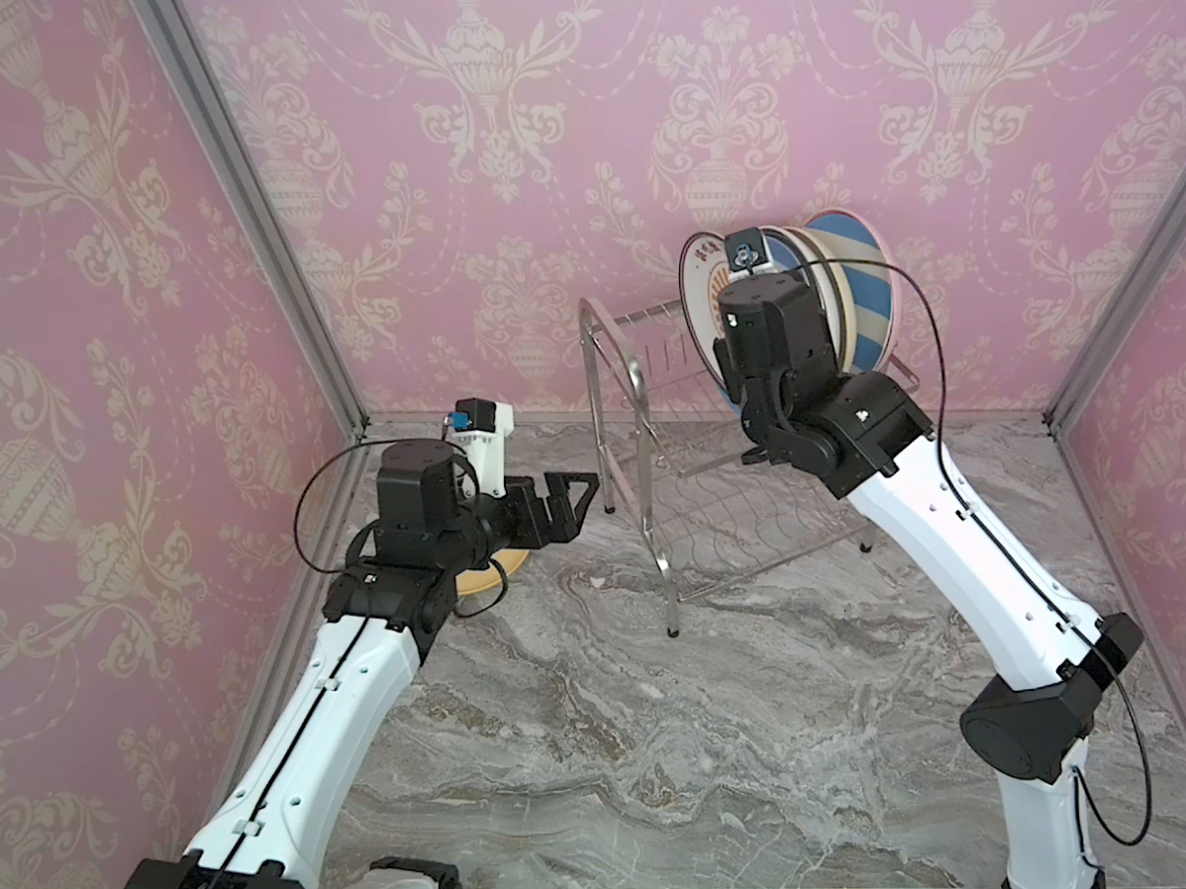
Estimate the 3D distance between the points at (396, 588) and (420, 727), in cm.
42.3
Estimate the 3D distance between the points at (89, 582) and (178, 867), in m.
0.45
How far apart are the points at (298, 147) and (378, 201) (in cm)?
10.7
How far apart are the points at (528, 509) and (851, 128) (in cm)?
61.8
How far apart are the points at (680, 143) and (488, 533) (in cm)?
56.2
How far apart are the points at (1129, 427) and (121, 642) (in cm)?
131.9
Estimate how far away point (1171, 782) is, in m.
0.86
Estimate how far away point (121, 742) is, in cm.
75.6
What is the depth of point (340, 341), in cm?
115.6
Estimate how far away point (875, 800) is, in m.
0.85
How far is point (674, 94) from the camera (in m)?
0.87
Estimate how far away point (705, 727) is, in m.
0.90
